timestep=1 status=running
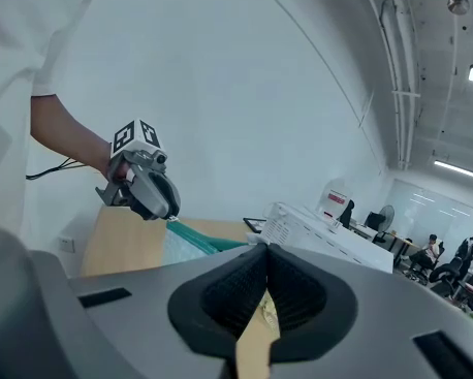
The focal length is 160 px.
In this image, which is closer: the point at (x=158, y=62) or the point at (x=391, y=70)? point at (x=158, y=62)
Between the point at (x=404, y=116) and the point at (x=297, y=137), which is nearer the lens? point at (x=297, y=137)
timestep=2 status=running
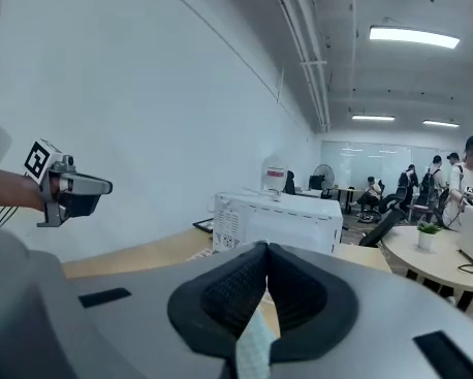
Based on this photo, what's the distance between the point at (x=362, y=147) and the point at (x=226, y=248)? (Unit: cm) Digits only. 522.0
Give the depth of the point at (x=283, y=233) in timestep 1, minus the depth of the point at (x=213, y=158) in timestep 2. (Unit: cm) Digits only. -63.1
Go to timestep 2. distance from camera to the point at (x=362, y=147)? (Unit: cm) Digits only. 375.0
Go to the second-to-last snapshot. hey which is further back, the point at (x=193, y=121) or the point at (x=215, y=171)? point at (x=215, y=171)
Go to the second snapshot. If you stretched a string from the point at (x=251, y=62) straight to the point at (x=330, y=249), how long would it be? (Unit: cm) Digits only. 176.3
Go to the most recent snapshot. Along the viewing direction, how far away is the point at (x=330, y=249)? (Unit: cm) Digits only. 39.0
